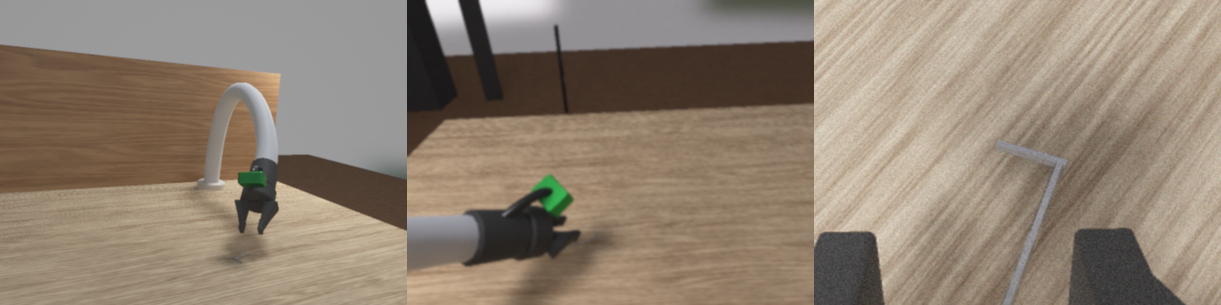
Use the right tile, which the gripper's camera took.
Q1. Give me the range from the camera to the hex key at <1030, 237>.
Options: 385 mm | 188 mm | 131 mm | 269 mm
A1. 131 mm

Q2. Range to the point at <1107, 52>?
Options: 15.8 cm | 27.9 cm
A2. 15.8 cm

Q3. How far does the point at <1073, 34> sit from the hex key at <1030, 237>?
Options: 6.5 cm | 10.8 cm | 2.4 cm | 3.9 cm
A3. 6.5 cm

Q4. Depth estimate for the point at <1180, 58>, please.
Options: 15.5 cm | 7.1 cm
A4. 15.5 cm

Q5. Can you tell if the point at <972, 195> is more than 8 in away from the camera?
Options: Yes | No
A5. No

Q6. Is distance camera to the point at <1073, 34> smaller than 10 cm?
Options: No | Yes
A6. No

